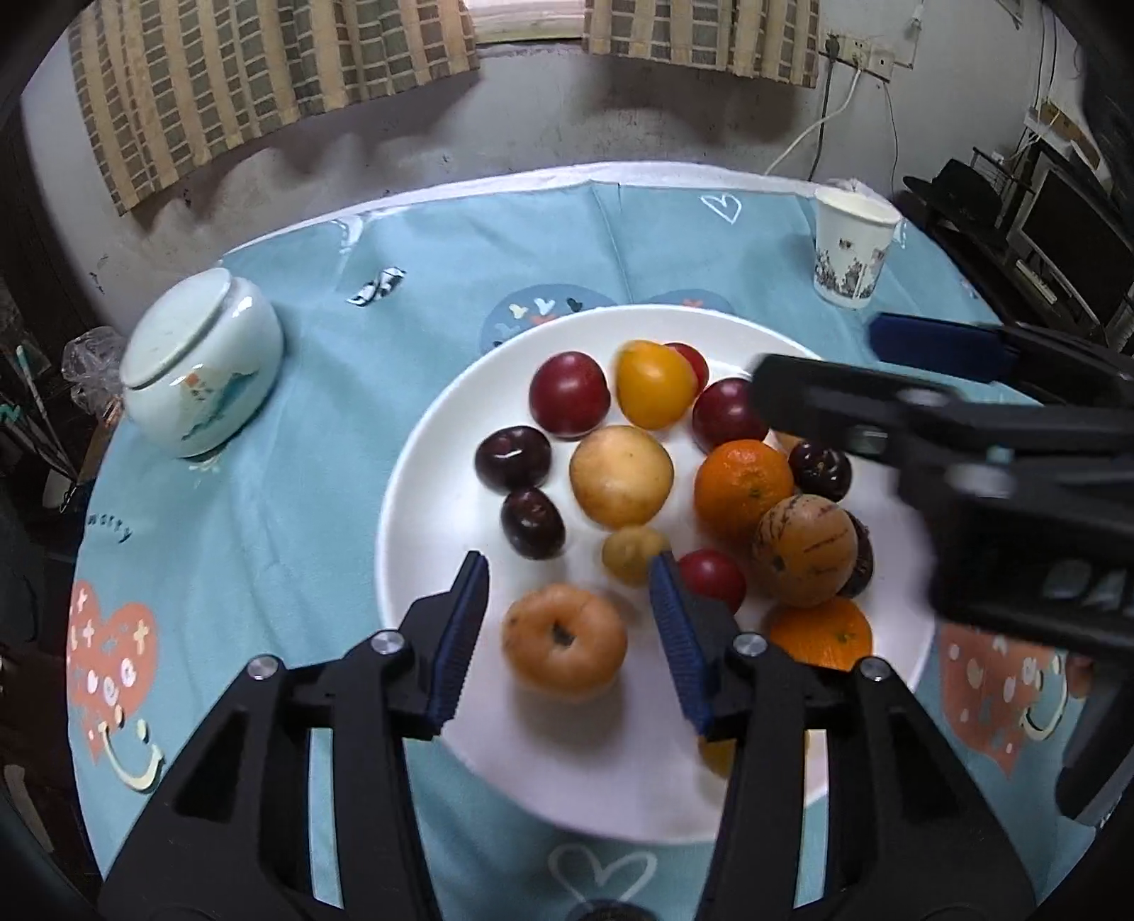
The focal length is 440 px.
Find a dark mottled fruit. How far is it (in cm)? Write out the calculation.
Position in the image: (529, 516)
Endpoints: (515, 490), (549, 557)
Size in the image = √((549 - 515)² + (557 - 490)²) = 75 px
Physical size ≈ 3.0 cm
Distance from the camera = focal length × physical size / size in the image = 440 × 3.0 / 75 = 17.6 cm
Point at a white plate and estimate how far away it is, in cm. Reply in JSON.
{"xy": [612, 766], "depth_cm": 13.4}
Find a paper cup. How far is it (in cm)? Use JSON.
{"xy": [856, 225], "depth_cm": 22.7}
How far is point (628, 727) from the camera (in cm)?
14.5
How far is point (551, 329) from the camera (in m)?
0.226
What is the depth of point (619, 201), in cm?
34.7
